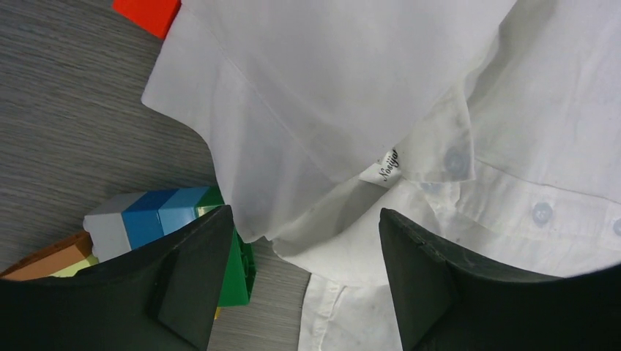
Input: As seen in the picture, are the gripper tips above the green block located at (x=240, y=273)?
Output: Yes.
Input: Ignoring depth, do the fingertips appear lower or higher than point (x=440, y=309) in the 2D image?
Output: The fingertips are higher in the 2D image.
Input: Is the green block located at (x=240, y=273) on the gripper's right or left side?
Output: Confirmed: left.
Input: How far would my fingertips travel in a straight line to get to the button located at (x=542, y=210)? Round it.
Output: 15 centimeters in a straight line.
